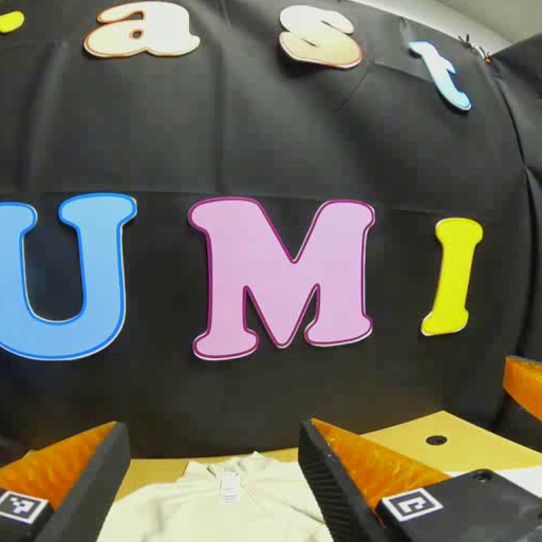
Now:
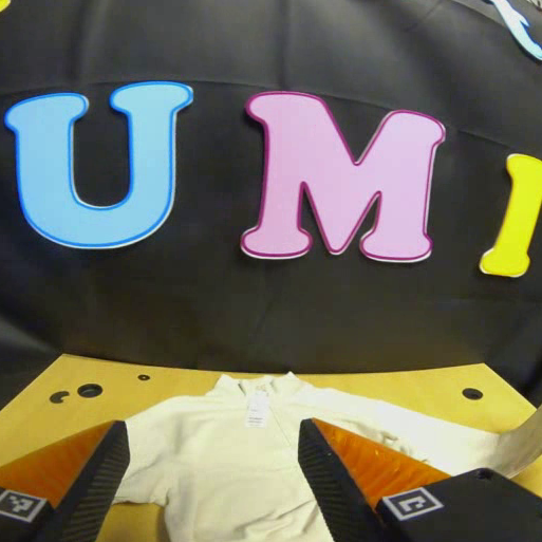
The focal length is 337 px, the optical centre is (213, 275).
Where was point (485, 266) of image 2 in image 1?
[426, 329]
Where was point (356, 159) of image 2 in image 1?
[293, 257]
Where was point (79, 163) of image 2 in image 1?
[32, 276]
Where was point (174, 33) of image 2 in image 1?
[116, 138]
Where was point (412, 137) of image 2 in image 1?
[344, 227]
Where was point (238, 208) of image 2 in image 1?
[187, 314]
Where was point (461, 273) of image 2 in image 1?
[404, 338]
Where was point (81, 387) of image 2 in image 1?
hidden
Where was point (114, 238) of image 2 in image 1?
[72, 350]
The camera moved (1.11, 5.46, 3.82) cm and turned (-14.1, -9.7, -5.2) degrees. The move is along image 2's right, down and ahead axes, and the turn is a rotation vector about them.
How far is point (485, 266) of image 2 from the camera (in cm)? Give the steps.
Match in image 1: (426, 329)
Lens distortion: too large to triangulate
Estimated depth ≈ 53.1 cm
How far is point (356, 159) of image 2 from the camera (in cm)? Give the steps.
Match in image 1: (293, 257)
Lens distortion: too large to triangulate
Estimated depth ≈ 47.3 cm
